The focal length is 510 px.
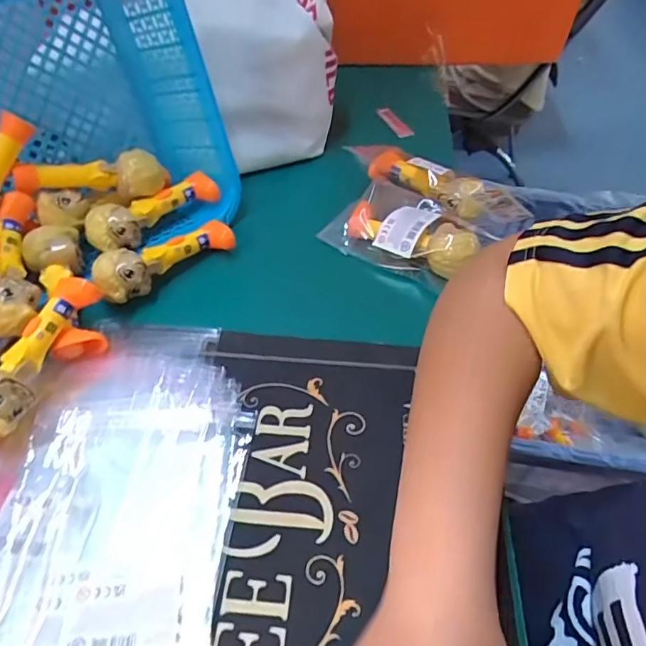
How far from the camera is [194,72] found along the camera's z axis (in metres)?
0.44

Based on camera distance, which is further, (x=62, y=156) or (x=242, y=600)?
(x=62, y=156)

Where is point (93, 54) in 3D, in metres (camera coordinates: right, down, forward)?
(-0.204, -0.239, 0.450)

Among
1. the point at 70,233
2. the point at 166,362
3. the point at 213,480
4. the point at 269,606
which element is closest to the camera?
the point at 269,606

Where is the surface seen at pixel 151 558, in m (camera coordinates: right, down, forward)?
(-0.100, 0.138, 0.298)

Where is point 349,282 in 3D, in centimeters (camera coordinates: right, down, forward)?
(2.5, -3.8, 47.8)

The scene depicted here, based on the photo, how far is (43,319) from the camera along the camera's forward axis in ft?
1.21

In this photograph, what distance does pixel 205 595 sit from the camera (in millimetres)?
289

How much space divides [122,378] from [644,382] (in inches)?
13.42

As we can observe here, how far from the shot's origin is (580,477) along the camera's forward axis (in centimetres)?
75.3

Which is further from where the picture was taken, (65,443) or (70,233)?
(70,233)

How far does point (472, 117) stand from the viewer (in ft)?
4.67

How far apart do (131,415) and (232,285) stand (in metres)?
0.18

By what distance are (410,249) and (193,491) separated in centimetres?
26.9

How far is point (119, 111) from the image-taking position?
47.9cm

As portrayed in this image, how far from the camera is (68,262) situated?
0.42 metres

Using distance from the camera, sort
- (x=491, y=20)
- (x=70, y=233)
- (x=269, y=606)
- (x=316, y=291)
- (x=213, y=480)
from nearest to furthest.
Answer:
1. (x=269, y=606)
2. (x=213, y=480)
3. (x=70, y=233)
4. (x=316, y=291)
5. (x=491, y=20)

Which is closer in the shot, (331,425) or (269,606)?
(269,606)

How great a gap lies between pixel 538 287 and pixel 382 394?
0.14 metres

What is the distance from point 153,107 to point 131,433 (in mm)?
317

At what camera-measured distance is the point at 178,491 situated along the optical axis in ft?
1.07

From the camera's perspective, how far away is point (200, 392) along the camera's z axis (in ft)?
1.22

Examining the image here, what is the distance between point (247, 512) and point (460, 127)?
1.39m
